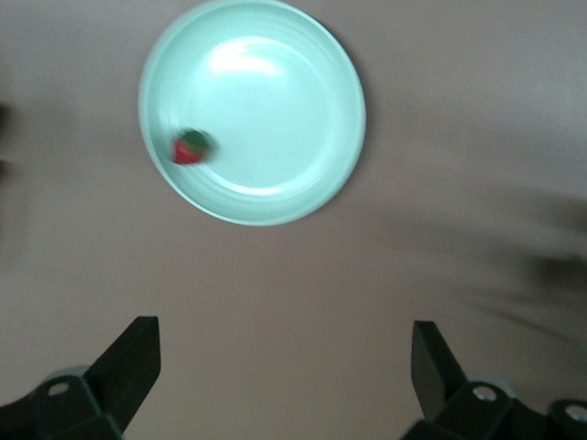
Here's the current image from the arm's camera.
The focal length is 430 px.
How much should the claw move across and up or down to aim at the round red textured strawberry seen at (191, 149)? 0.100 metres to the left, 0.072 metres up.
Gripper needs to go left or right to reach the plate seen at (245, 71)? Left.
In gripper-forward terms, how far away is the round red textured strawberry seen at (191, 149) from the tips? 0.227 metres.
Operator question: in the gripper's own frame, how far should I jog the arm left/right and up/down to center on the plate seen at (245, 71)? 0.051 metres to the left, 0.141 metres up.
